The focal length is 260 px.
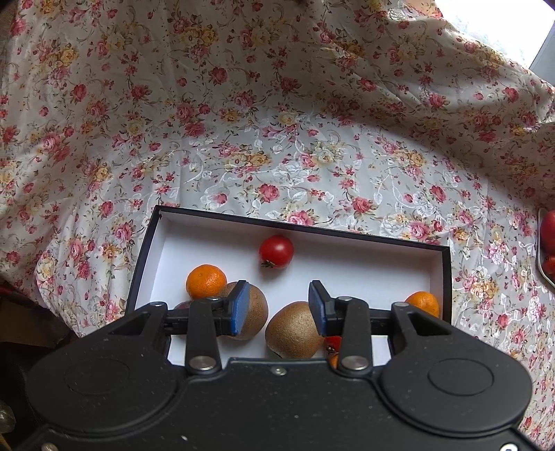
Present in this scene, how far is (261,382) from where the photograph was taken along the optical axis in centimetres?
5.4

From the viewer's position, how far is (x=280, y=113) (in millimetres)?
352

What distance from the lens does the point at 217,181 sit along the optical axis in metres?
0.303

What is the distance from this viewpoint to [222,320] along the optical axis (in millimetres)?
95

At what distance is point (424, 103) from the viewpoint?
29.3cm

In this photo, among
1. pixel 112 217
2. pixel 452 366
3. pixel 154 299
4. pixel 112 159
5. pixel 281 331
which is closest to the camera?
pixel 452 366

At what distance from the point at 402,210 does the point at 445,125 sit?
0.173 meters

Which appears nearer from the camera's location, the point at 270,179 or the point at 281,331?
the point at 281,331

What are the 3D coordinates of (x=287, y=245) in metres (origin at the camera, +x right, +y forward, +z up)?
(0.007, 0.249, -0.018)

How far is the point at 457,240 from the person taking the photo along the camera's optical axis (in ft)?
0.909

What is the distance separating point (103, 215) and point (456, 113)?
0.508 m

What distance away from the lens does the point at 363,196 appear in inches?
11.89

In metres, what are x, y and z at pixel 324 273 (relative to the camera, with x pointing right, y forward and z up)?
(0.045, 0.260, -0.049)

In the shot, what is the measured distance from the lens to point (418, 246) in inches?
9.39

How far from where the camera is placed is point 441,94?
0.917 ft

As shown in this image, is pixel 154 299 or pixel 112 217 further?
pixel 112 217

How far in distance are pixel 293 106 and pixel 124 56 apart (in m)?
0.262

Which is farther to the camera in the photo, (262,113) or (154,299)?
(262,113)

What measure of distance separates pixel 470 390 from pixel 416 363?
0.018 m

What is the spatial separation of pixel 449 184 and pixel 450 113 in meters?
0.103

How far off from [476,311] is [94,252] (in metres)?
0.485

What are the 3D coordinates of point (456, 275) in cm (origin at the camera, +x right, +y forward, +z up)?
(21.5, 25.9, -6.1)

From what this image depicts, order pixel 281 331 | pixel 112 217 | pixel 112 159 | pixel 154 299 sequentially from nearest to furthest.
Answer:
pixel 281 331 → pixel 154 299 → pixel 112 217 → pixel 112 159
